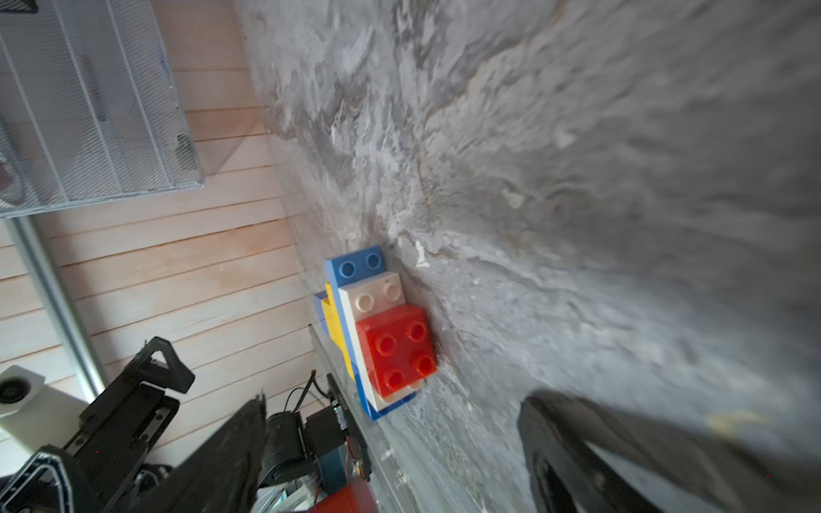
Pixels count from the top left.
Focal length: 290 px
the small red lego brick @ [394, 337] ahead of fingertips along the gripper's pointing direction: 43 millimetres.
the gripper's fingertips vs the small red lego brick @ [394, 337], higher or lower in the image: Lower.
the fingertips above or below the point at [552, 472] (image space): Above.
